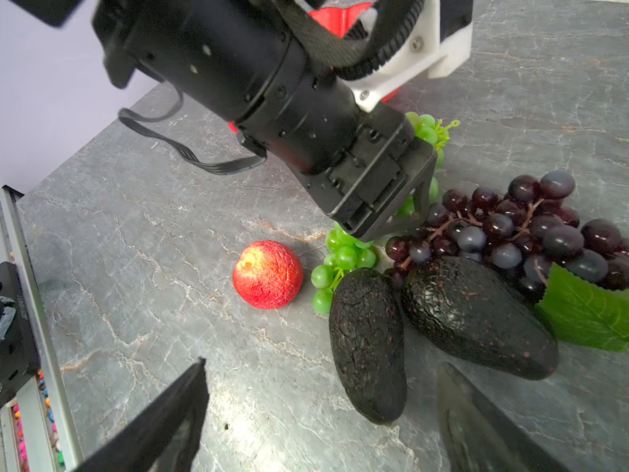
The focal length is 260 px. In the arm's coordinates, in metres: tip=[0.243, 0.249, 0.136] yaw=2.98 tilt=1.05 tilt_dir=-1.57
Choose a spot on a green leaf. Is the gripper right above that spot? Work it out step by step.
Green leaf: pixel (595, 317)
Where the gripper would land: (353, 389)
Offset right in the picture ≈ 0.142 m
Offset up in the picture ≈ 0.031 m
Picture right, in the arm's axes = (cos(yaw), sin(yaw)) = (cos(2.98), sin(2.98)) = (-0.987, 0.161)
Picture up, in the arm's axes = (-sin(yaw), cos(yaw)) = (-0.161, -0.987)
Move = offset right × picture right + offset up × picture up = 0.142 × (-0.987, 0.161) + 0.031 × (-0.161, -0.987) = (-0.145, -0.008) m
New position = tip + move = (0.243, 0.249) + (-0.145, -0.008) = (0.098, 0.241) m
Length of the move = √((-0.145)² + (-0.008)²) = 0.145 m
Lined up (within 0.02 m)? 0.145 ≥ 0.02, so no
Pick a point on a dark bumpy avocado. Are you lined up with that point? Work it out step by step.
Dark bumpy avocado: pixel (364, 313)
Where the gripper would land: (353, 389)
Offset right in the picture ≈ 0.013 m
Offset up in the picture ≈ 0.040 m
Picture right, in the arm's axes = (cos(yaw), sin(yaw)) = (cos(2.98), sin(2.98)) = (-0.987, 0.161)
Picture up, in the arm's axes = (-sin(yaw), cos(yaw)) = (-0.161, -0.987)
Move = offset right × picture right + offset up × picture up = 0.013 × (-0.987, 0.161) + 0.040 × (-0.161, -0.987) = (-0.019, -0.037) m
New position = tip + move = (0.243, 0.249) + (-0.019, -0.037) = (0.224, 0.212) m
Length of the move = √((-0.019)² + (-0.037)²) = 0.042 m
Lined up (within 0.02 m)? 0.042 ≥ 0.02, so no
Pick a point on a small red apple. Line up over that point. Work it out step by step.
Small red apple: pixel (267, 274)
Where the gripper would land: (353, 389)
Offset right in the picture ≈ -0.061 m
Offset up in the picture ≈ 0.075 m
Picture right, in the arm's axes = (cos(yaw), sin(yaw)) = (cos(2.98), sin(2.98)) = (-0.987, 0.161)
Picture up, in the arm's axes = (-sin(yaw), cos(yaw)) = (-0.161, -0.987)
Move = offset right × picture right + offset up × picture up = -0.061 × (-0.987, 0.161) + 0.075 × (-0.161, -0.987) = (0.048, -0.084) m
New position = tip + move = (0.243, 0.249) + (0.048, -0.084) = (0.291, 0.165) m
Length of the move = √(0.048² + (-0.084)²) = 0.097 m
Lined up to begin with (within 0.02 m)? 0.097 ≥ 0.02, so no
